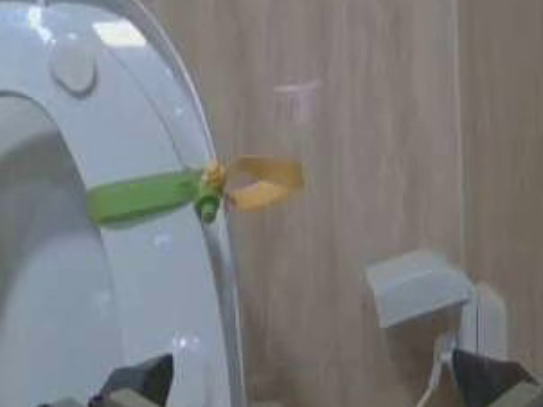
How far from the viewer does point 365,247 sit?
740 millimetres

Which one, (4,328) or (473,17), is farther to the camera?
(473,17)

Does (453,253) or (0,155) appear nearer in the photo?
(0,155)

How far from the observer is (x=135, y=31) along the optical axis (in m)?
0.490

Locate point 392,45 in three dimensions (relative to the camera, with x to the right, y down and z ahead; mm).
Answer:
(157, -153, 743)

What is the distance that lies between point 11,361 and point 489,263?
541mm

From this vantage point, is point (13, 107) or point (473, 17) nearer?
point (13, 107)

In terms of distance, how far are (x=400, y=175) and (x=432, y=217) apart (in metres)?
0.057

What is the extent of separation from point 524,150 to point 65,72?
1.582ft

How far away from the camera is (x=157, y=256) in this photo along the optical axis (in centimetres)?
44.6

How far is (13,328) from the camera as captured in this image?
1.748 feet

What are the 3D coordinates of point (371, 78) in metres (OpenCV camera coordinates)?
(0.129, -0.121, 0.742)

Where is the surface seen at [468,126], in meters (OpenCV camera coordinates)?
(0.254, -0.075, 0.739)

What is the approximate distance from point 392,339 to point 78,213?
406 millimetres

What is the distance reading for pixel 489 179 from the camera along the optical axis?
0.716 metres

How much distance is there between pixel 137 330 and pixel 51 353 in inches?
5.31

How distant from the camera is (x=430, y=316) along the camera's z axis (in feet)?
2.389

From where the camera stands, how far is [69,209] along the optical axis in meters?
0.529

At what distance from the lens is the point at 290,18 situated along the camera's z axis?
74.5 centimetres

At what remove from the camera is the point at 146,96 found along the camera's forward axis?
46.6cm

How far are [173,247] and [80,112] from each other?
111mm
